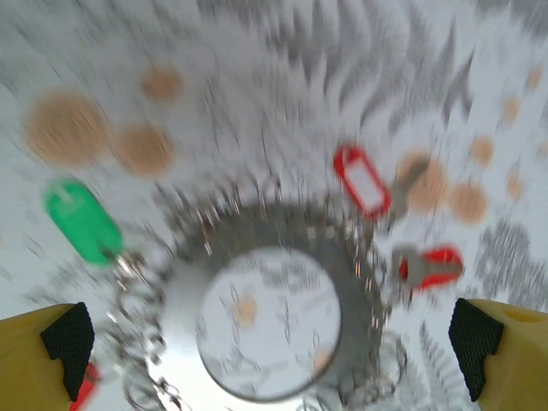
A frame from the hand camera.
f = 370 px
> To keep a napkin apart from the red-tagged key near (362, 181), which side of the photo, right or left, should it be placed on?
Left
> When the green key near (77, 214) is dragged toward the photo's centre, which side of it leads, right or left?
Right
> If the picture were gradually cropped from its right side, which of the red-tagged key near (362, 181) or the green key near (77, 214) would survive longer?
The green key
